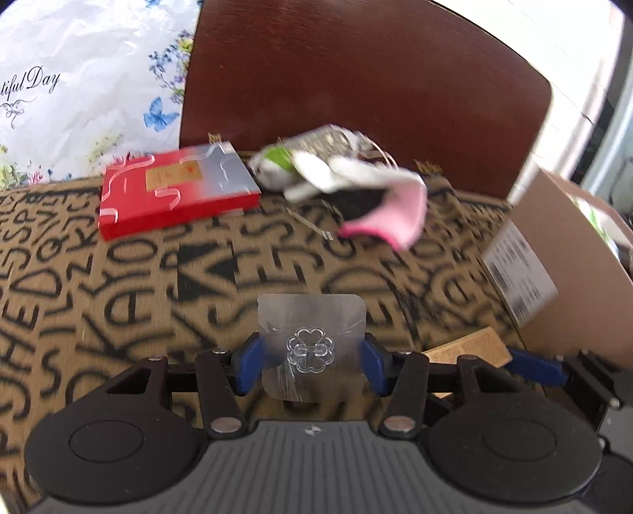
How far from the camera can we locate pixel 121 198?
20.1 cm

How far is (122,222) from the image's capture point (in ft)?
0.616

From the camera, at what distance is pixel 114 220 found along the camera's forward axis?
0.184 metres

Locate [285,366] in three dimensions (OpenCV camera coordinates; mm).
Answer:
(-13, 47, 136)

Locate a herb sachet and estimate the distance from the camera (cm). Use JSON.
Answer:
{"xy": [300, 158], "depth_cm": 22.4}

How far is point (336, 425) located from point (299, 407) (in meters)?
0.095

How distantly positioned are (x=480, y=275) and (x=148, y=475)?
0.291m

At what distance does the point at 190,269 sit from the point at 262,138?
174mm

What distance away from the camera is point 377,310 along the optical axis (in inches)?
8.11

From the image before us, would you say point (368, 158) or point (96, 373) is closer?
point (96, 373)

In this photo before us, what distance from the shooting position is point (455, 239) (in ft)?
0.919

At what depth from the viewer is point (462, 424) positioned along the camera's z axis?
5.4 cm

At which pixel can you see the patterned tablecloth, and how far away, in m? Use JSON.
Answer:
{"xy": [118, 297], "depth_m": 0.168}

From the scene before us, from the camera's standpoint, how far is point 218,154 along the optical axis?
0.264m

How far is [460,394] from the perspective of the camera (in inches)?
2.84

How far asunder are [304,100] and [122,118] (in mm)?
194

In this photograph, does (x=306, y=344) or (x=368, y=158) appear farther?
(x=368, y=158)

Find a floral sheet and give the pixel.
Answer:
[79, 79]

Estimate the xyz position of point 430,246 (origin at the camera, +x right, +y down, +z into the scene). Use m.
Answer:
(0.112, -0.021, 0.264)

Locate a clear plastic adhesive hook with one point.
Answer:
(310, 348)

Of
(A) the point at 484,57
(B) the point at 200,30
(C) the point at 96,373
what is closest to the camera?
(C) the point at 96,373
